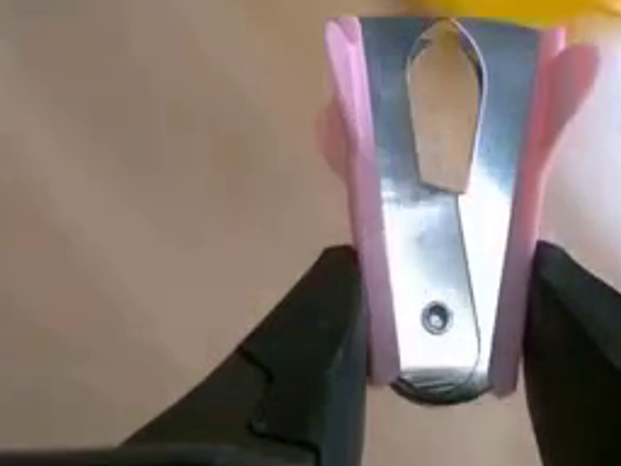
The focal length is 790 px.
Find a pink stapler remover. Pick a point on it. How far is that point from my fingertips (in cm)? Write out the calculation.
Where the fingertips would meet: pixel (453, 278), depth ≈ 10.9 cm
Pink stapler remover: pixel (437, 158), depth ≈ 9.8 cm
Forward = object depth - fingertip depth = 9.8 - 10.9 = -1.1 cm
Right of the fingertips ≈ -0.3 cm
Down from the fingertips ≈ -1.7 cm
Straight-line distance = sqrt(forward^2 + right^2 + down^2) = sqrt((-1.1)^2 + (-0.3)^2 + (-1.7)^2) = 2.0 cm
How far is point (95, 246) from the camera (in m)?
0.140
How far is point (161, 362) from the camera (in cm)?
13.8
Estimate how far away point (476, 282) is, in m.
0.092
